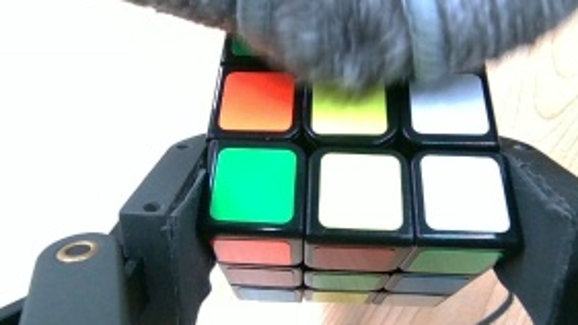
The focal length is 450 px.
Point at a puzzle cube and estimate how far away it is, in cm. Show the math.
Location: (358, 190)
Opposite edges: (209, 165), (510, 190)
Size in the image = sqrt((510 - 209)^2 + (190 - 165)^2) = 302 px
True size ≈ 5.1 cm
Distance from the camera = focal length * true size / size in the image = 450 * 5.1 / 302 = 7.6 cm
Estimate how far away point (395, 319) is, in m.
0.161
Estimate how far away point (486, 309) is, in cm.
15.7
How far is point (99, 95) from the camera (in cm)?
28.6
